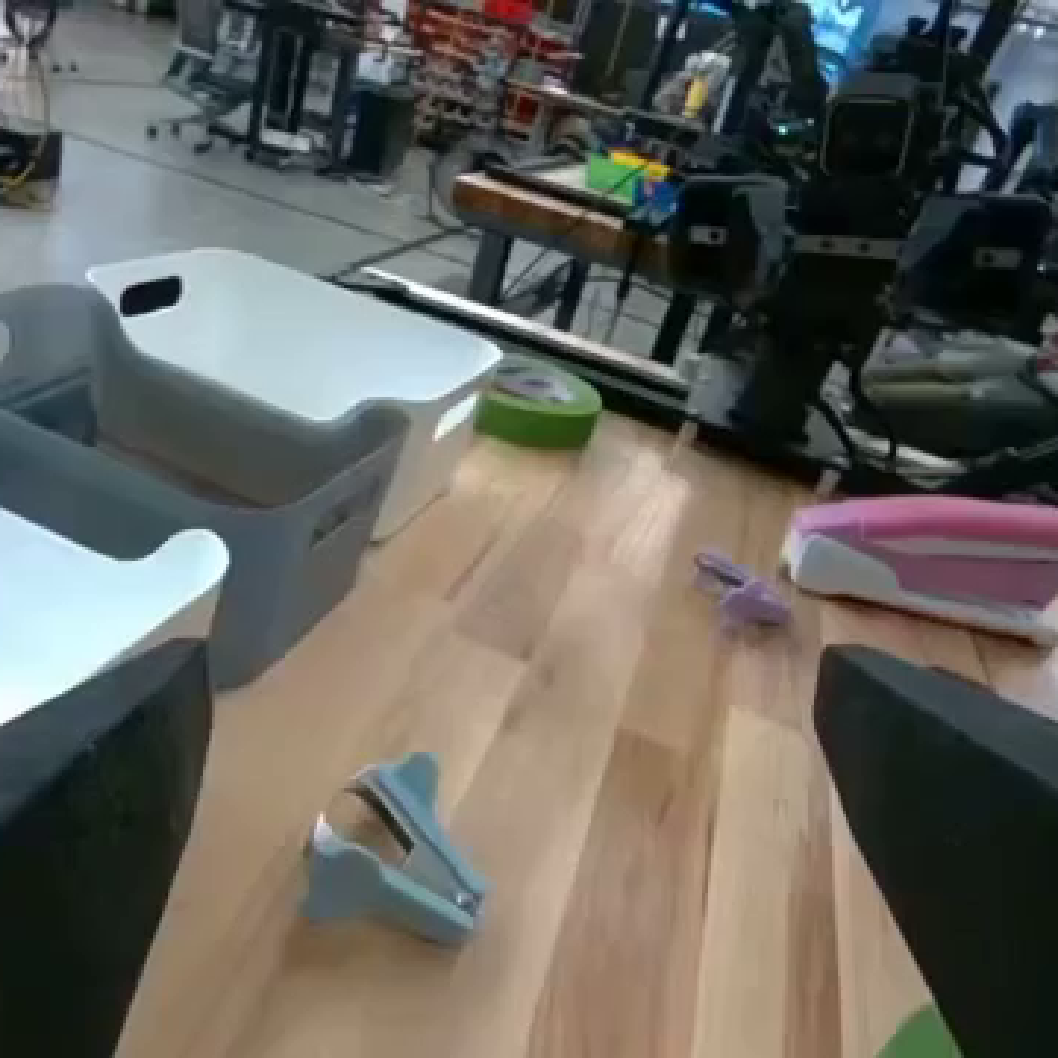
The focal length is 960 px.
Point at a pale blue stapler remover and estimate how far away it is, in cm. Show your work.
Location: (421, 894)
Edge pixels: (387, 921), (419, 753)
Size in pixels = sqrt((419 - 387)^2 + (921 - 753)^2) = 171 px
True size ≈ 5.1 cm
Depth = focal length * true size / size in pixels = 960 * 5.1 / 171 = 28.6 cm
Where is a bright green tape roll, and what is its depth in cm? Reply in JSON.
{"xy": [539, 407], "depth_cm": 64.3}
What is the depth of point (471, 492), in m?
0.56
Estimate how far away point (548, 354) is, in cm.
80.4
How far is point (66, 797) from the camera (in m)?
0.07
